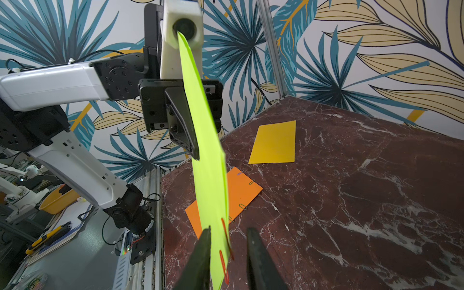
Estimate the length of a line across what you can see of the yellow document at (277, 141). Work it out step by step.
Physical size ≈ 14.6 cm
Opposite edges: (254, 143), (295, 141)
Size in pixels = √((295 - 254)² + (143 - 141)²) = 41 px
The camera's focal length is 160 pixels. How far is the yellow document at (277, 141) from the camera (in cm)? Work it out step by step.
Distance from the camera = focal length · physical size / size in pixels = 160 · 14.6 / 41 = 57.0 cm
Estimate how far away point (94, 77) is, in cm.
25.0
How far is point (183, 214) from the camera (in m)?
0.508
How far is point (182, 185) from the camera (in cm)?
61.6
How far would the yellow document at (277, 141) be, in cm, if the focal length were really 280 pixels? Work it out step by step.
Distance from the camera = focal length · physical size / size in pixels = 280 · 14.6 / 41 = 99.7 cm
